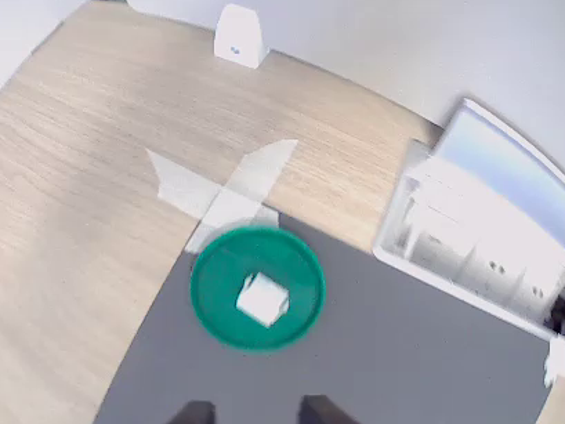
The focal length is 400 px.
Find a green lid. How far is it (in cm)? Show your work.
Position in the image: (217, 312)
Edge pixels: (189, 287), (325, 287)
Apparent size = 325 - 189 = 136 px
Actual size ≈ 8.7 cm
Depth = focal length * actual size / apparent size = 400 * 8.7 / 136 = 25.6 cm
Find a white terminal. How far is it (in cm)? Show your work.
Position in the image: (263, 300)
Edge pixels: (244, 287), (282, 312)
Apparent size = sqrt((282 - 244)^2 + (312 - 287)^2) = 45 px
Actual size ≈ 2.9 cm
Depth = focal length * actual size / apparent size = 400 * 2.9 / 45 = 25.8 cm
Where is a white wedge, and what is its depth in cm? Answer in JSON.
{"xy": [238, 36], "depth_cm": 30.4}
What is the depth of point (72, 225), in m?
0.263
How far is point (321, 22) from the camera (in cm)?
26.1
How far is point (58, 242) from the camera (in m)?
0.257
